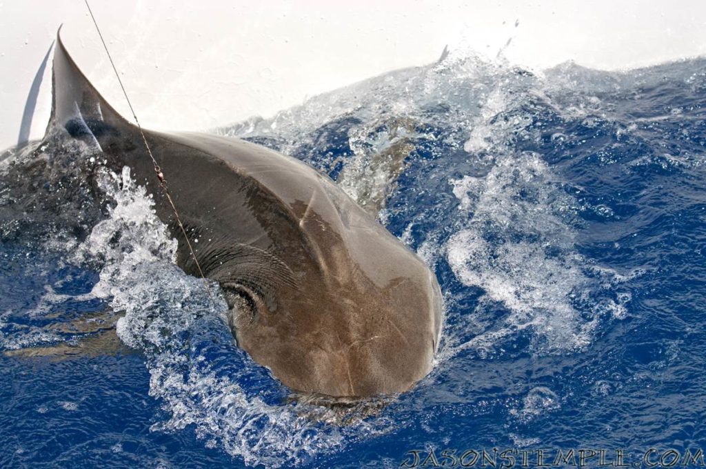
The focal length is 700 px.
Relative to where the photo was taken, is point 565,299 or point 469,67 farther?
point 469,67

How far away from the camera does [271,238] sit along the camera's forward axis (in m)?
4.98

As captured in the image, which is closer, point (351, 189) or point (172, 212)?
point (172, 212)

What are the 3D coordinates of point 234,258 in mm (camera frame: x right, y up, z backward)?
(-889, -183, -5219)

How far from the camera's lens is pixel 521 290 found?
571 centimetres

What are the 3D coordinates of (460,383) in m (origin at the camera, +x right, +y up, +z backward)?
(0.76, -1.05, -4.93)

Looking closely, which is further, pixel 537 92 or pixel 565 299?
pixel 537 92

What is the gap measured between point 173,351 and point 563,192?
3.91 metres

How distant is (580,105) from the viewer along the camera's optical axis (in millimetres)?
7883

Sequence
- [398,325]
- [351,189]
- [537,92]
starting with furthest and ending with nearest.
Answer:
[537,92]
[351,189]
[398,325]

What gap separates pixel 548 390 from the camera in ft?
15.8

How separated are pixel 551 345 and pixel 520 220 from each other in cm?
156

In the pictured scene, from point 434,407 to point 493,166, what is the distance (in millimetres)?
3189

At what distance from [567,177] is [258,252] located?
346 cm

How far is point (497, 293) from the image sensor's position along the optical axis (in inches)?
226

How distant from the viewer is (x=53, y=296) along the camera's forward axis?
5.91m

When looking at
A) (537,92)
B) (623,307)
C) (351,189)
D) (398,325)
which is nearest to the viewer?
(398,325)

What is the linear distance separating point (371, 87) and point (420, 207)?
2.39 m

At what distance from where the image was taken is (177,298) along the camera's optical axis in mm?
5578

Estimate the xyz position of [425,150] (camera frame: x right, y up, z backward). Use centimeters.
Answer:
(77, 90, -746)

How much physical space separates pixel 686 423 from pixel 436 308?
1816 mm

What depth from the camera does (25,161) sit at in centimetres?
694

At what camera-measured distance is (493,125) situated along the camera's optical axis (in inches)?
300
